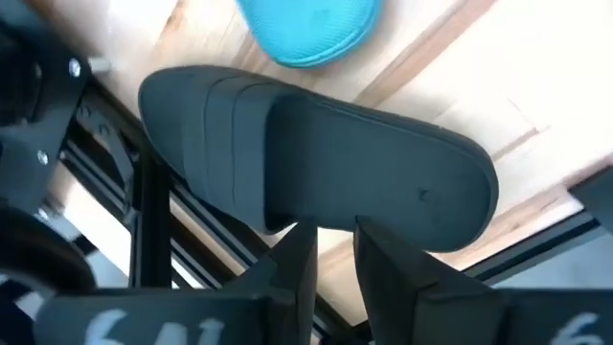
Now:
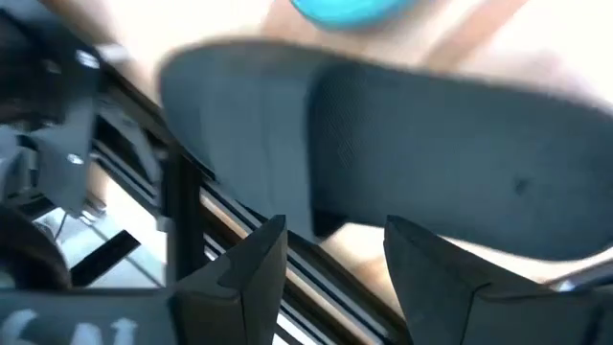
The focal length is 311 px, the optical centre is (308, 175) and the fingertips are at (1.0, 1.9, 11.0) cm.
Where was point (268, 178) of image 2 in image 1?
[234, 178]
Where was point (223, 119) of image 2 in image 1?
[201, 128]
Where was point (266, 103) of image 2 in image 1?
[237, 117]
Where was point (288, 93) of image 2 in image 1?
[253, 113]
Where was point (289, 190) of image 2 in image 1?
[248, 191]
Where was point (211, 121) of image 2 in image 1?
[190, 129]
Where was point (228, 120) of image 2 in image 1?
[205, 129]
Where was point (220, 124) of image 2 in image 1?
[198, 132]
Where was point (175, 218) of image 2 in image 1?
[146, 212]
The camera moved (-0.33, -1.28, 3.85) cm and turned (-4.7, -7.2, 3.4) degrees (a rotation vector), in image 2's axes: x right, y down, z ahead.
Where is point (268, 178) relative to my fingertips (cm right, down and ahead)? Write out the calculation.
Same point in image 1: (234, 178)
Lens distortion: small
Corrected for the turn = (234, 178) rotated by (4.7, 7.2, -3.4) degrees = (274, 156)
Disparity in y = 156 − 178 = -22 px
Pixels from centre = 156 − 175 = -19 px
Depth = (focal length × move down − pixels from centre × move ahead) / disparity = (311 × (-1.28) − (-19) × 3.85) / (-22) = (-398.08 − (-73.15)) / (-22) = -324.93 / (-22) = 14.8 cm
Right of the camera = (x − centre x) × depth / focal length = (268 − 308) × 14.8 / 311 = -1.9 cm
Down from the camera = (y − centre y) × depth / focal length = (178 − 175) × 14.8 / 311 = 0.1 cm
From the fingertips = (right, down, depth) − fingertips = (-1.9, 0.1, 14.8) − (1.0, 1.9, 11.0) = (-2.9, -1.8, 3.8) cm
Between the fingers? no
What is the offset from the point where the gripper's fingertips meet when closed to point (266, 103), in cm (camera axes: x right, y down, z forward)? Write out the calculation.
Same point in image 1: (237, 117)
Lens distortion: small
Corrected for the turn = (237, 117) rotated by (4.7, 7.2, -3.4) degrees = (272, 95)
Disparity in y = 95 − 103 = -8 px, too small to triangulate
Estimated depth ≈ 12.6 cm
Right of the camera = (x − centre x) × depth / focal length = (266 − 308) × 12.6 / 311 = -1.7 cm
Down from the camera = (y − centre y) × depth / focal length = (103 − 175) × 12.6 / 311 = -2.9 cm
From the fingertips = (right, down, depth) − fingertips = (-1.7, -2.9, 12.6) − (1.0, 1.9, 11.0) = (-2.7, -4.8, 1.6) cm
Between the fingers? no
